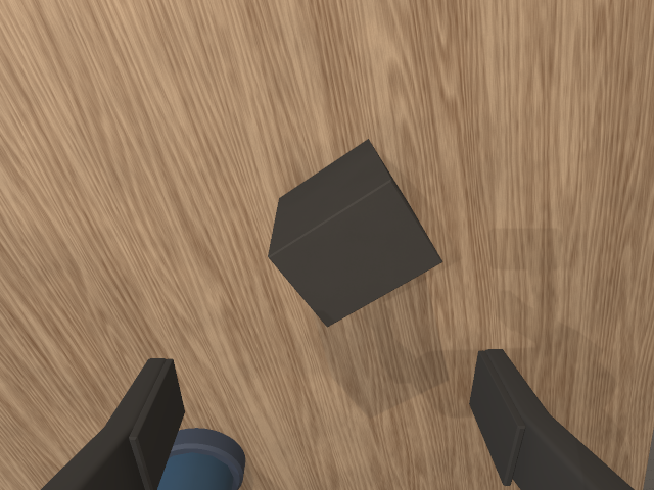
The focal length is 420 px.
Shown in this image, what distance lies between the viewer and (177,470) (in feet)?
1.221

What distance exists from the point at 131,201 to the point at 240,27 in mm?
140

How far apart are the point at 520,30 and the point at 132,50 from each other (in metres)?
0.237

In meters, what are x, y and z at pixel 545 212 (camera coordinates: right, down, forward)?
(0.162, -0.024, 0.313)

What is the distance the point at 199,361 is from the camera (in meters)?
0.365

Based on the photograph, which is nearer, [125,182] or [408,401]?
[125,182]

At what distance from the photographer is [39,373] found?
0.364 metres

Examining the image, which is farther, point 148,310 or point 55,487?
point 148,310

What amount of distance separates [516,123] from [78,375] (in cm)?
40.5

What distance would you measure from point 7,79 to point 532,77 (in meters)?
0.330

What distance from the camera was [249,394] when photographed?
1.259 ft

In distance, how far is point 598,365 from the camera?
383mm

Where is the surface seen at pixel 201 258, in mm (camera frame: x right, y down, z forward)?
(-95, 10, 320)

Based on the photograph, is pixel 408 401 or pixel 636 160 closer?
pixel 636 160

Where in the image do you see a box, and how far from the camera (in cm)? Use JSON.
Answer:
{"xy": [348, 236], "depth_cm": 21.5}

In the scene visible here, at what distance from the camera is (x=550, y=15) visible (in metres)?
0.255

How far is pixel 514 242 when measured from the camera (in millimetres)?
323

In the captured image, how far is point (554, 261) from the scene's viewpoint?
1.090ft
